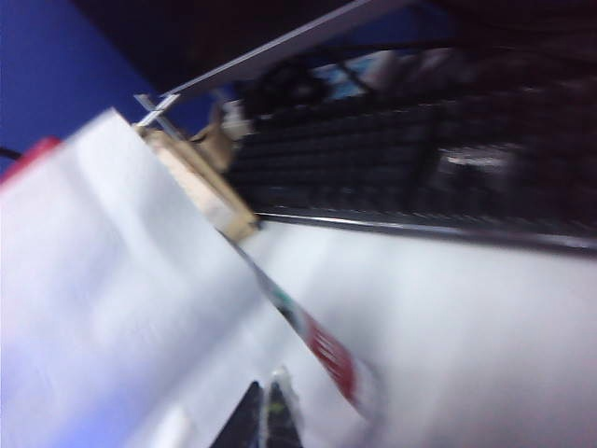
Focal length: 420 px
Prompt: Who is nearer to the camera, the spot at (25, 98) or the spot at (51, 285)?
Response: The spot at (51, 285)

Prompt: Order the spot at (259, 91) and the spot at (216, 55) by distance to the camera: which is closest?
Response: The spot at (216, 55)

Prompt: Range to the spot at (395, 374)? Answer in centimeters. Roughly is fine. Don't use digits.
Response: Twenty-seven centimetres

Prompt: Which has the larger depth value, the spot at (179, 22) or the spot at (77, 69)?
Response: The spot at (77, 69)

